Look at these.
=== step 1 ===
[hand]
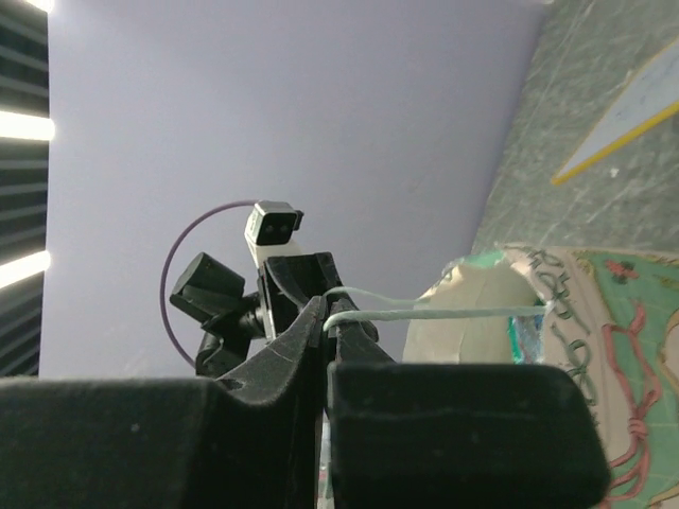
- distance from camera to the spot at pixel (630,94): 16.3 in
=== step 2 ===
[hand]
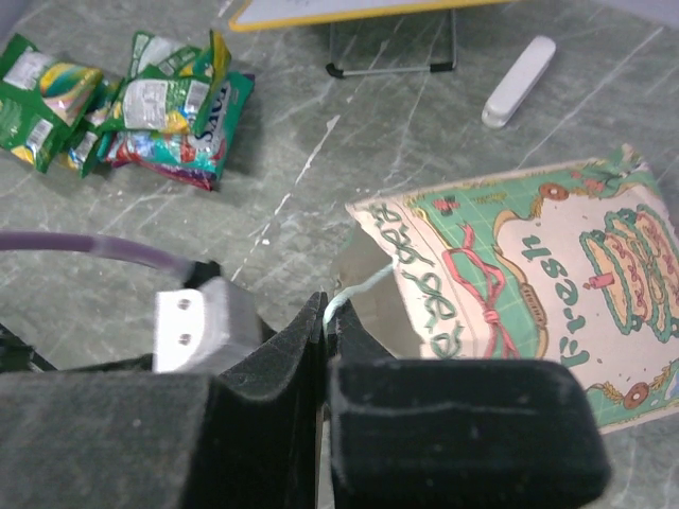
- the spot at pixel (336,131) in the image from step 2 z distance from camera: 19.7 in
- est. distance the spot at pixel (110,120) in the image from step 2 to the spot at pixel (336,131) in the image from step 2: 10.0 in
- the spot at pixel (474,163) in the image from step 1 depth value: 33.7 in
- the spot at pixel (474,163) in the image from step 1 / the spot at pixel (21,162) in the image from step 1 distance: 124.6 in
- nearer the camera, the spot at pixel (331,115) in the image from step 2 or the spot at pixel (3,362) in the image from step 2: the spot at pixel (3,362) in the image from step 2
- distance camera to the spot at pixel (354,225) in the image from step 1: 34.4 in
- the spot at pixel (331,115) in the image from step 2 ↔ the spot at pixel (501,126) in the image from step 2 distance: 7.8 in
